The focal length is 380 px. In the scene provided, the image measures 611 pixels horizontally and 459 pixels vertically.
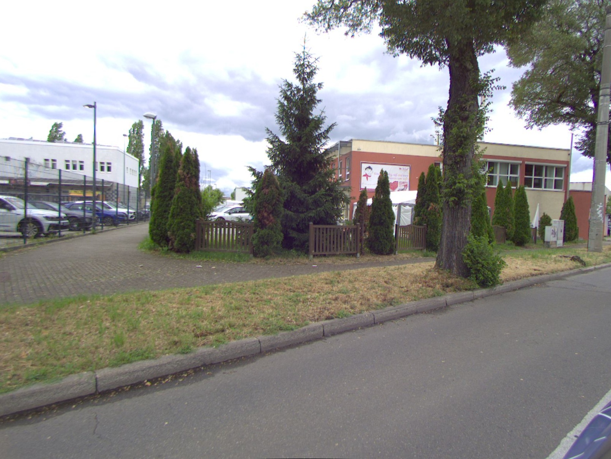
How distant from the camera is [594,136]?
771 inches

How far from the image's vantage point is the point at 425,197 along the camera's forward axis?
1567cm

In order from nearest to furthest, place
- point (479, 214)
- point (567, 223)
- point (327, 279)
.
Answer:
1. point (327, 279)
2. point (479, 214)
3. point (567, 223)

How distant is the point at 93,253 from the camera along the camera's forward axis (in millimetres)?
11612

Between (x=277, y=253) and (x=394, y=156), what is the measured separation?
782 inches

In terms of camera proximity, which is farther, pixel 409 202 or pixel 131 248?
pixel 409 202

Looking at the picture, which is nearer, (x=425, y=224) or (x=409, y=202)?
(x=425, y=224)

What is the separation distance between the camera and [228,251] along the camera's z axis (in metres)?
11.7

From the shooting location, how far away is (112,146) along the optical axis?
60.5 meters

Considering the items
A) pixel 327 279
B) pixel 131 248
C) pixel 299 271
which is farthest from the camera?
pixel 131 248

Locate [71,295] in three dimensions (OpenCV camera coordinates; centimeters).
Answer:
(-350, 95, 569)

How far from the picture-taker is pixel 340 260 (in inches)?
468

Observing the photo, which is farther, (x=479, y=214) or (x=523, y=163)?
(x=523, y=163)

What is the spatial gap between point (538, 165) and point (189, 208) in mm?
31474

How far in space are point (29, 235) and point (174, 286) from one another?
36.8 ft

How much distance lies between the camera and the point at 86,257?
10.8m

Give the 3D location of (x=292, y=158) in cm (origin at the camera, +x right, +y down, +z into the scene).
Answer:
(-46, -249, 1387)

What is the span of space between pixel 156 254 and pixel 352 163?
1952 centimetres

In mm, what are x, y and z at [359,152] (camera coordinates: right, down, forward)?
(4120, -5694, 28860)

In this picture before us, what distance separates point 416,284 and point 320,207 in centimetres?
536

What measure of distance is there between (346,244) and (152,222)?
6.39 meters

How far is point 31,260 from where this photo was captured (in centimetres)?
975

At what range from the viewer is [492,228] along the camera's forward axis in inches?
722
